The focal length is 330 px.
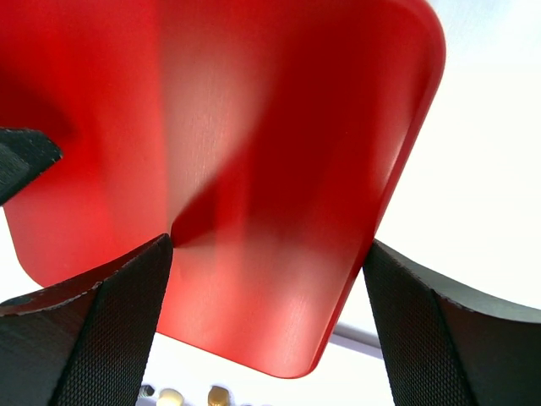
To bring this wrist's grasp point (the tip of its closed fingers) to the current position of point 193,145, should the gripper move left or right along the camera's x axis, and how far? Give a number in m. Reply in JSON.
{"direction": "left", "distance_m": 0.027}

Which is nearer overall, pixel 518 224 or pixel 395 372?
pixel 395 372

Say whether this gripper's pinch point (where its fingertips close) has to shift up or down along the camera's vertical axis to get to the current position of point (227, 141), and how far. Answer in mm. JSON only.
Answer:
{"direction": "up", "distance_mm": 40}

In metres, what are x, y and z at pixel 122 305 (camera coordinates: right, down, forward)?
(-0.045, 0.031, 0.100)

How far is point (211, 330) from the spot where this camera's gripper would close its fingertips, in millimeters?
58

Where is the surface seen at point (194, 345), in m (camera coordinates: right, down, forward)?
(-0.041, 0.077, 0.177)

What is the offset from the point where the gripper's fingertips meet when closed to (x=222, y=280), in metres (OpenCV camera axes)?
(-0.020, 0.017, 0.001)

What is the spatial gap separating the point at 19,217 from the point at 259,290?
0.133 metres

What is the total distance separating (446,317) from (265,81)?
0.085 meters

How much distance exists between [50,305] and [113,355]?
0.031 metres

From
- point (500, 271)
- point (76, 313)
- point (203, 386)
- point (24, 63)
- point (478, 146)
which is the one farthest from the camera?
point (203, 386)

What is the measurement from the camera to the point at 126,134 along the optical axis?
0.132 m

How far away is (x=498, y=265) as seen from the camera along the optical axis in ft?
0.606

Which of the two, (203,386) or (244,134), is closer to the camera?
(244,134)

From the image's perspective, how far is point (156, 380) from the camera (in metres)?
0.359

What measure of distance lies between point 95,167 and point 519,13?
0.611 ft

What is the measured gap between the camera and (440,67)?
9.5cm

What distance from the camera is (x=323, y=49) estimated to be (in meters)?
0.099

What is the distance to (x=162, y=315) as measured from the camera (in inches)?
6.78

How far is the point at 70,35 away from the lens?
0.391ft

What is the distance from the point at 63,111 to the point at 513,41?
188mm

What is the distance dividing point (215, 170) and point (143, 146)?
0.032 metres

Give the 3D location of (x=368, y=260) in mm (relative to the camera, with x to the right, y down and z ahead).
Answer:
(41, 25, 141)

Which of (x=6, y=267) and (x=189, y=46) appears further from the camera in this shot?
(x=6, y=267)

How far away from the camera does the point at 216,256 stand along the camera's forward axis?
146 mm

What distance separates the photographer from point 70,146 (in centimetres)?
14.2

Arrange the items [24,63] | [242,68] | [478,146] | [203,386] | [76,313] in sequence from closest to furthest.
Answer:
[76,313], [242,68], [24,63], [478,146], [203,386]
